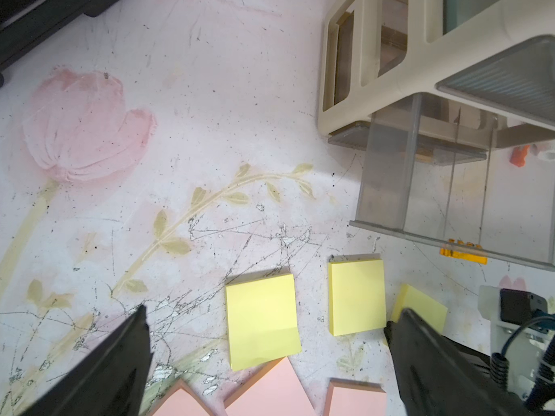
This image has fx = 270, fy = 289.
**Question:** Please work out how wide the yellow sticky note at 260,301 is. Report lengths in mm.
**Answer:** About 76 mm across.

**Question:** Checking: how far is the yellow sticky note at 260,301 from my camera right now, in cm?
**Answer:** The depth is 29.3 cm.

